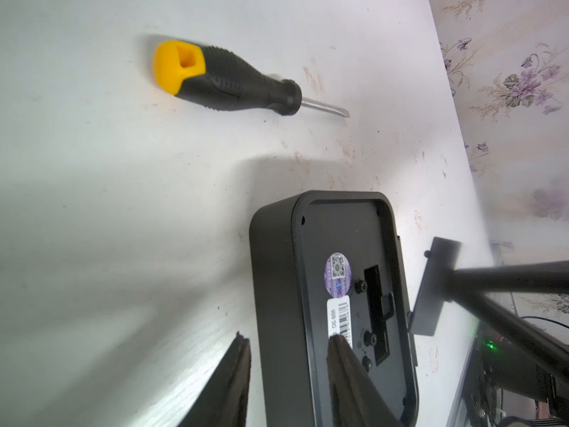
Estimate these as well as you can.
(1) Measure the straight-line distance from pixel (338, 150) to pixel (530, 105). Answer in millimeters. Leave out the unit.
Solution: 554
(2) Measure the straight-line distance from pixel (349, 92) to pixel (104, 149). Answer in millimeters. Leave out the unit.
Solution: 203
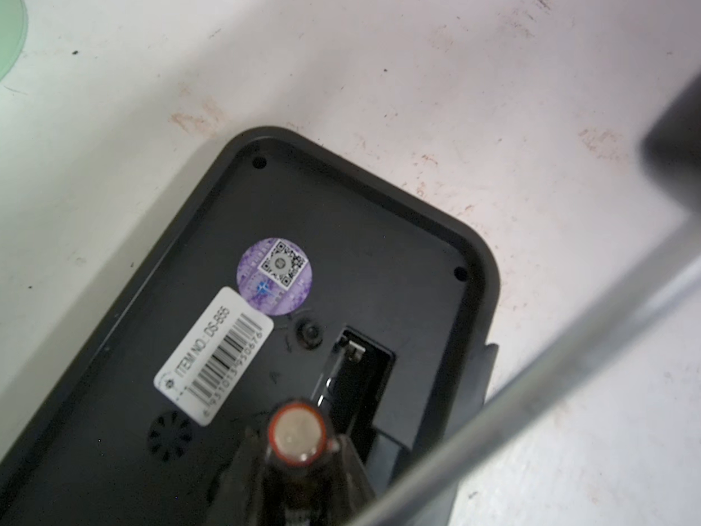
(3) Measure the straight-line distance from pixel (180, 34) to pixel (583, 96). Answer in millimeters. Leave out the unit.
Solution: 218
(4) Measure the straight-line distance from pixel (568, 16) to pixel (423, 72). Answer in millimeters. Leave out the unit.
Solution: 111
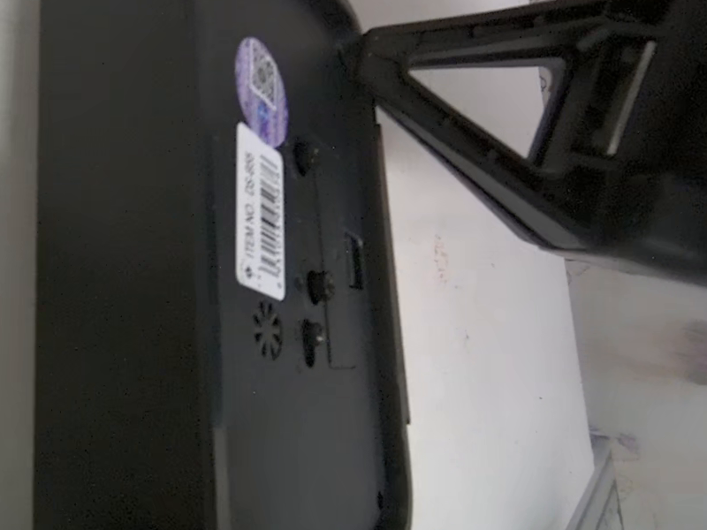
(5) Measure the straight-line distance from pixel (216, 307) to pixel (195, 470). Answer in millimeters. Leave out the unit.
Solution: 24
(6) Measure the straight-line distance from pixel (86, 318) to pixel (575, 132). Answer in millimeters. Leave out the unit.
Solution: 133
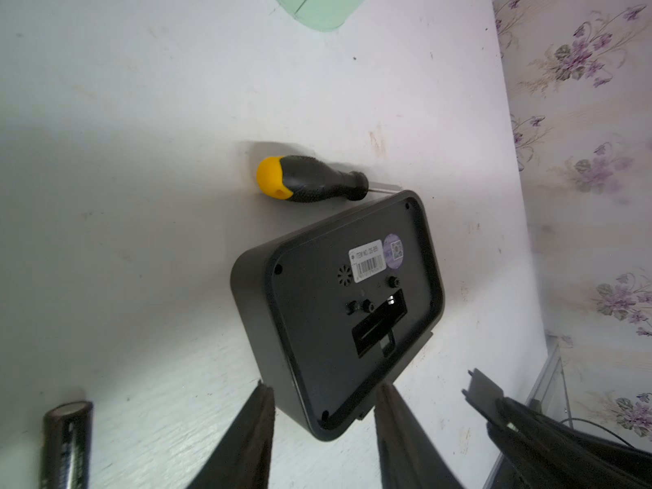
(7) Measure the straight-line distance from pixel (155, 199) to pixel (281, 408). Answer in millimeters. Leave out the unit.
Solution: 121
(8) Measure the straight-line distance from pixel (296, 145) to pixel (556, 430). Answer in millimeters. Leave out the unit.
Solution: 197
